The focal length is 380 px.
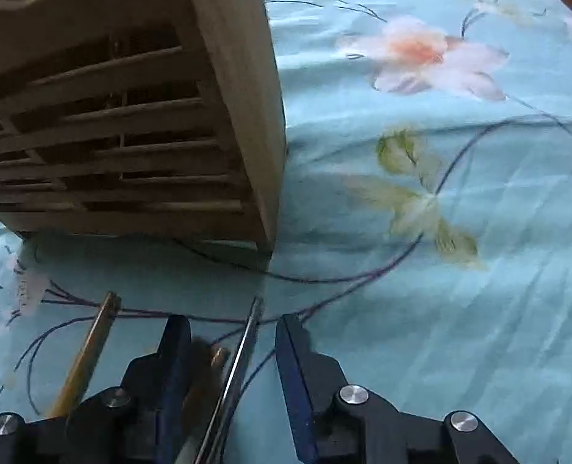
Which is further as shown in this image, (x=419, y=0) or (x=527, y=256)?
(x=419, y=0)

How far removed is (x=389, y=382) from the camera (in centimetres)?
10.5

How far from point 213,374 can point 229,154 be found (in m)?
0.07

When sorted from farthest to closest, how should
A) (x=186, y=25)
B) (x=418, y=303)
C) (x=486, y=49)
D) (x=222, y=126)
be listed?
(x=486, y=49) → (x=418, y=303) → (x=222, y=126) → (x=186, y=25)

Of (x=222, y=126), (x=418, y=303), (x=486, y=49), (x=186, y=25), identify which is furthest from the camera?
(x=486, y=49)

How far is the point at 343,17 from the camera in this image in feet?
0.71

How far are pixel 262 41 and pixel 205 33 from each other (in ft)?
0.16

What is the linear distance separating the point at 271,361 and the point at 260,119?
0.244 feet

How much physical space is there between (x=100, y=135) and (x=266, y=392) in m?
0.09

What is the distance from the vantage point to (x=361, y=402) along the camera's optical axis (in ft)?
0.25

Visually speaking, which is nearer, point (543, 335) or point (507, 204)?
point (543, 335)

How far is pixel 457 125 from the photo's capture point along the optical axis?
15.5cm

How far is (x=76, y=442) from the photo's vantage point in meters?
0.06

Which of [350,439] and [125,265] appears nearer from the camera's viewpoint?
[350,439]

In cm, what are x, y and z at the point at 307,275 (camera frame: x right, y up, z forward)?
(0.7, -1.5, 12.8)

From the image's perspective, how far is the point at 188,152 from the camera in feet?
0.31

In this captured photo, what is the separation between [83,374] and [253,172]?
9.4cm

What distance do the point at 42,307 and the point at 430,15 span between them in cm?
28.4

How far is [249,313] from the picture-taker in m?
0.12

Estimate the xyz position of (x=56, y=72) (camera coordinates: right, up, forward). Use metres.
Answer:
(-0.053, 0.039, 0.071)

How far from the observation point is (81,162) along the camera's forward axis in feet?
0.33

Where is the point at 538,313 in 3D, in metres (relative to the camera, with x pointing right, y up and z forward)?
(0.090, -0.028, 0.108)

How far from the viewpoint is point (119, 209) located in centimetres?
12.2
